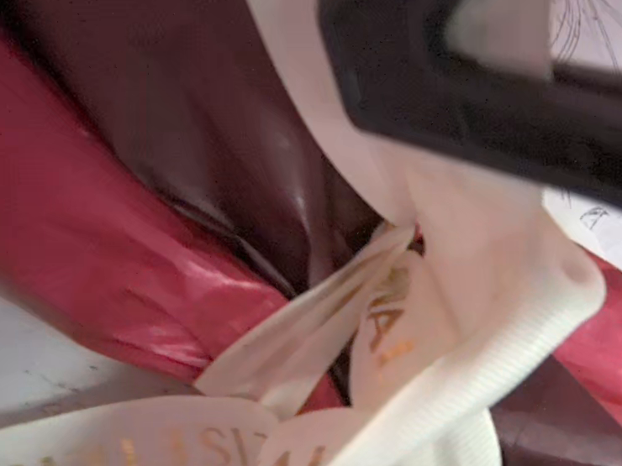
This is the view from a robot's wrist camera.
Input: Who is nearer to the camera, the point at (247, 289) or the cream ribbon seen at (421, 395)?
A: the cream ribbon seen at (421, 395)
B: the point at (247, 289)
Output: A: the cream ribbon seen at (421, 395)
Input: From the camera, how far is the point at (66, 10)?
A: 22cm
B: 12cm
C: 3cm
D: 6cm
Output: B: 12cm
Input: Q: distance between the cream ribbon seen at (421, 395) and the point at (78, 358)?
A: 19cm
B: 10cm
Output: B: 10cm
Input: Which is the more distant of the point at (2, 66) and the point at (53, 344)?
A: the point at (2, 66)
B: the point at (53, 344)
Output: B: the point at (53, 344)
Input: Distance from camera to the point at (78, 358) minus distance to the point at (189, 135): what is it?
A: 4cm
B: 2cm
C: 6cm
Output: A: 4cm
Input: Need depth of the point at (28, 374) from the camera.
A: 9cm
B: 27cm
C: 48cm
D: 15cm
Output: D: 15cm
